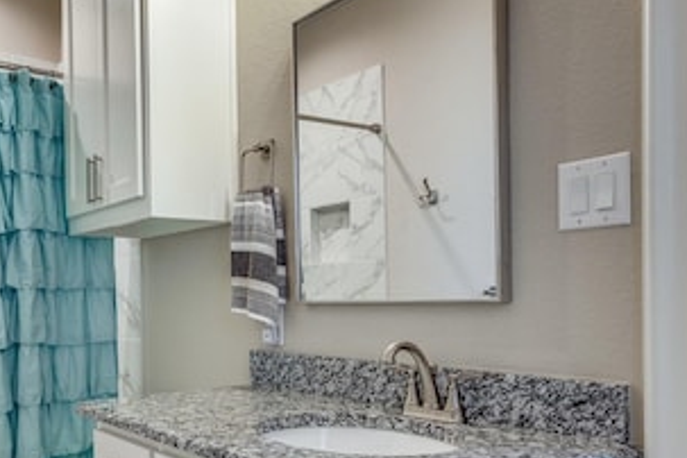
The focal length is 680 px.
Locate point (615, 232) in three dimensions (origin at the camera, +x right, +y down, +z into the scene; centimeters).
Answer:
(43, 1, 122)

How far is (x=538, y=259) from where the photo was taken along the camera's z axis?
4.33ft

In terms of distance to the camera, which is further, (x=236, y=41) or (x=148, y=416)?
(x=236, y=41)

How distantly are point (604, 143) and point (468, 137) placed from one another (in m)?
0.27

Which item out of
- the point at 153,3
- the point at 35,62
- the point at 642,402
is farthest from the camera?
the point at 35,62

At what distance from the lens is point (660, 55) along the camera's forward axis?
118 centimetres

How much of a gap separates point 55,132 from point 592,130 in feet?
5.62

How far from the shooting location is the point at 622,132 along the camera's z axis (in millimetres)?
1225

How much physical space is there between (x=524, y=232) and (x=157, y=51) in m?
1.08

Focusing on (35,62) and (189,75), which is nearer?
(189,75)

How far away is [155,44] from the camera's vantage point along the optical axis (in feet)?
6.02

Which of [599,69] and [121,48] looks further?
[121,48]

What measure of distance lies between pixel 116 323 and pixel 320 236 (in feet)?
3.35

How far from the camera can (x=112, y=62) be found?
6.40ft

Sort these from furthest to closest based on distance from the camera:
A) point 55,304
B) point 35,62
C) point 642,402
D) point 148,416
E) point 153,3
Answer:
1. point 35,62
2. point 55,304
3. point 153,3
4. point 148,416
5. point 642,402

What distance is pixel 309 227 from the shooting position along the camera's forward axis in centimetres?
176

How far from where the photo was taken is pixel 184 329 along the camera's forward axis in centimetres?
220

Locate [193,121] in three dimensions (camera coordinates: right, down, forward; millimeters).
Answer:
(-424, -297, 1900)

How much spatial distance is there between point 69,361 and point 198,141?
3.03 feet

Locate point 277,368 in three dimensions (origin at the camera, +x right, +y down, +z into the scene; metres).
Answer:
(-0.18, 0.37, 1.78)

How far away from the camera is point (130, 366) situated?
250 centimetres

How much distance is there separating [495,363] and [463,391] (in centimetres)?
8

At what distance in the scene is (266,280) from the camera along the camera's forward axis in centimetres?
174
